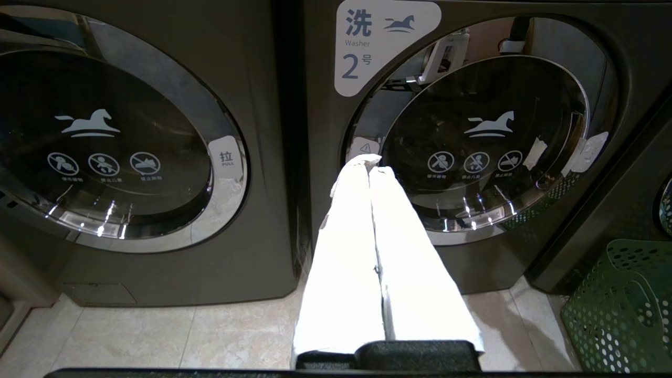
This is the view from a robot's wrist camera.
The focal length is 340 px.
Measured from the camera, the spot at 196,301 is 1.047 meters away.
Measured from the camera, the spot at 168,206 is 0.773 meters away.
The distance between the lens and the spot at 163,219 is 0.799 meters.
Measured from the camera, the farther of the spot at 104,288 and the spot at 62,92 is the spot at 104,288.
In camera coordinates, the spot at 545,308 has a depth of 1.094 meters.
The camera is separated from the spot at 586,133 by 0.683 meters.
The Euclidean distance from the spot at 163,219 to the spot at 196,301 measures 0.366 meters.
